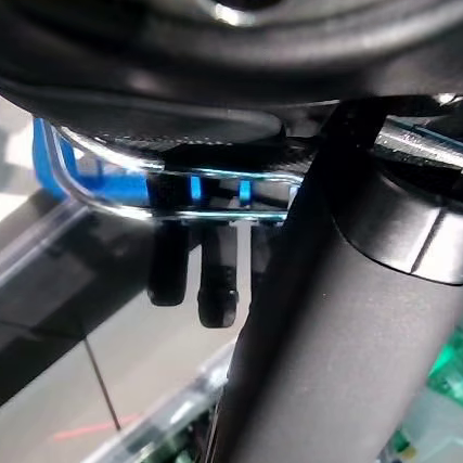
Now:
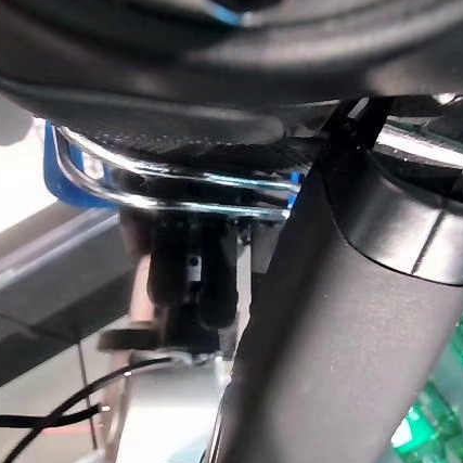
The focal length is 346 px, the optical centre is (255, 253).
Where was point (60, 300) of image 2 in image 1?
[56, 297]
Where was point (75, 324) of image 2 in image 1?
[78, 320]
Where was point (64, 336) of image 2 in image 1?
[69, 333]
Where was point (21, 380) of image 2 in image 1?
[34, 384]
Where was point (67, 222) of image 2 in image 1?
[47, 215]
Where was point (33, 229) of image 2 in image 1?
[13, 228]
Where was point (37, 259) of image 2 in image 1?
[23, 257]
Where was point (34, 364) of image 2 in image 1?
[44, 367]
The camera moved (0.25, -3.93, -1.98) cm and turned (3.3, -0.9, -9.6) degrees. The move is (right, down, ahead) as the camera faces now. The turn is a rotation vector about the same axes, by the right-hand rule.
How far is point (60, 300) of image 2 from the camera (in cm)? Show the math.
In image 1: (56, 297)
Lens distortion: small
Corrected for the turn = (56, 297) rotated by (-3.3, 0.9, 9.6) degrees = (56, 283)
Parallax in y = 283 − 300 = -17 px
Pixels from centre = 283 − 253 = 30 px
Depth = (focal length × move down − pixels from centre × move ahead) / parallax = (346 × (-3.93) − 30 × (-1.98)) / (-17) = (-1359.78 − (-59.4)) / (-17) = -1300.38 / (-17) = 76.5 cm
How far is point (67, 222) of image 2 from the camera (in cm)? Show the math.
In image 1: (47, 215)
Lens distortion: small
Corrected for the turn = (47, 215) rotated by (-3.3, 0.9, 9.6) degrees = (63, 202)
Parallax in y = 202 − 222 = -20 px
Pixels from centre = 202 − 253 = -51 px
Depth = (focal length × move down − pixels from centre × move ahead) / parallax = (346 × (-3.93) − (-51) × (-1.98)) / (-20) = (-1359.78 − 100.98) / (-20) = -1460.76 / (-20) = 73.0 cm
